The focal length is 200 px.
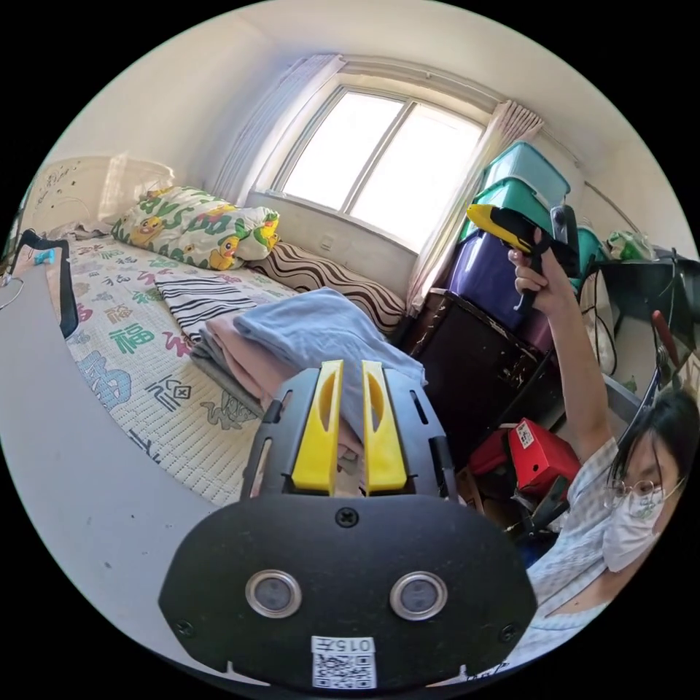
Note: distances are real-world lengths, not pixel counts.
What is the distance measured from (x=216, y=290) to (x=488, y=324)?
1.002m

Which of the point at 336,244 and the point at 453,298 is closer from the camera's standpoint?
the point at 453,298

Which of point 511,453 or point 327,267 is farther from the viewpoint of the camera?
point 327,267

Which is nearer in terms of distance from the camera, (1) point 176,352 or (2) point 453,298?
(1) point 176,352

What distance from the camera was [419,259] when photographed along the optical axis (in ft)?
3.781

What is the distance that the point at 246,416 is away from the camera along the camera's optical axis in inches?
11.86

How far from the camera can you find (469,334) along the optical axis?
745 mm

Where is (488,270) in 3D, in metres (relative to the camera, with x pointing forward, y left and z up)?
(0.680, -0.554, 0.347)

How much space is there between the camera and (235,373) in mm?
314

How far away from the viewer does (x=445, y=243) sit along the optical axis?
99.6cm

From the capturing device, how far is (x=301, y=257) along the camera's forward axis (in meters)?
1.135

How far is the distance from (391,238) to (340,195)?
2.069 ft

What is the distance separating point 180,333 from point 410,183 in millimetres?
1770

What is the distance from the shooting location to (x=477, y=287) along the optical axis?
71.9 cm

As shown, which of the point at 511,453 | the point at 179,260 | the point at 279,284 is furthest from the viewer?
the point at 279,284

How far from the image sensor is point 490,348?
742mm

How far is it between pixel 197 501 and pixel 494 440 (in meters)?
0.954

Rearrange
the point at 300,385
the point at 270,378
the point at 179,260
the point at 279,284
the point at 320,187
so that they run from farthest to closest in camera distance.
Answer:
the point at 320,187 → the point at 279,284 → the point at 179,260 → the point at 270,378 → the point at 300,385

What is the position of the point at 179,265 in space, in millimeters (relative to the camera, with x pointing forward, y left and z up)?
(653, 766, 400)

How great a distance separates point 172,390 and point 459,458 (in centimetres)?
110.7

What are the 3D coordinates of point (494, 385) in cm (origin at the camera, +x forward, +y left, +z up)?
(78.2, -63.7, -13.1)

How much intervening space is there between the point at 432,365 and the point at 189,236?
1322 millimetres

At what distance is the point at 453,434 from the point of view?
0.881 m
